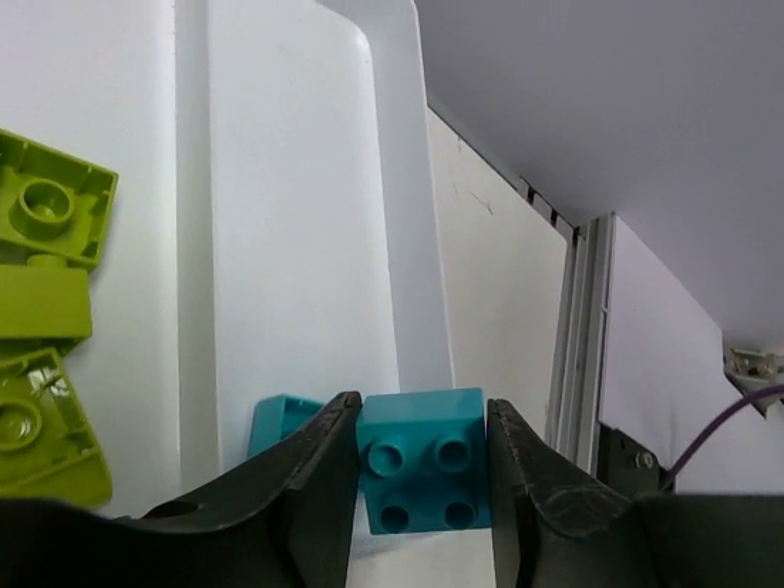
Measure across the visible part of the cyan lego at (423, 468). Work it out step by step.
Actual span ≈ 3.5 cm
Endpoints: (418, 393), (428, 531)
Span in pixels = √((428 - 418)² + (531 - 393)²) = 138 px
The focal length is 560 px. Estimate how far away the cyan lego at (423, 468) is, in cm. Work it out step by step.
Depth = focal length × actual span / span in pixels = 560 × 3.5 / 138 = 14.2 cm
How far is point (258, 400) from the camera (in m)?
0.214
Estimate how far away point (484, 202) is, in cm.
34.8
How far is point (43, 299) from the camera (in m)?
0.145
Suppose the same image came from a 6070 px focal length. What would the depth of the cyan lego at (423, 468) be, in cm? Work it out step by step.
Depth = focal length × actual span / span in pixels = 6070 × 3.5 / 138 = 153.9 cm
